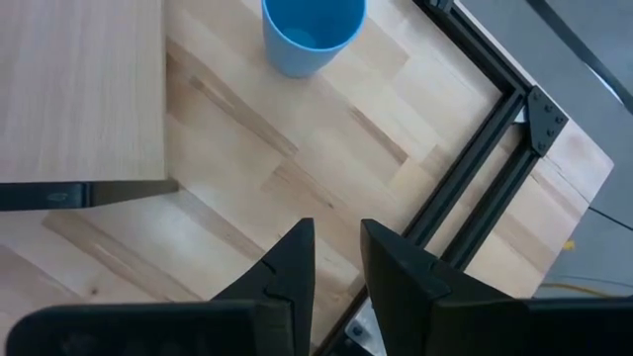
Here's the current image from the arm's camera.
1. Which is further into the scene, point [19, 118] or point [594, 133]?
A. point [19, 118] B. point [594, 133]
B
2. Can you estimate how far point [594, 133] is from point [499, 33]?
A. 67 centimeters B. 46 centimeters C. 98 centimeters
A
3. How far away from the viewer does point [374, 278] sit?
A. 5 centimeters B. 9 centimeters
B
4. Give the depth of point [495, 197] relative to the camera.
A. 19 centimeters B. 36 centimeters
B
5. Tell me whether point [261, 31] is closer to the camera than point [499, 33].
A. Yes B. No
A
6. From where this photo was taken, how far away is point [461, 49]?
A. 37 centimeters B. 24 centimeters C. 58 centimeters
A
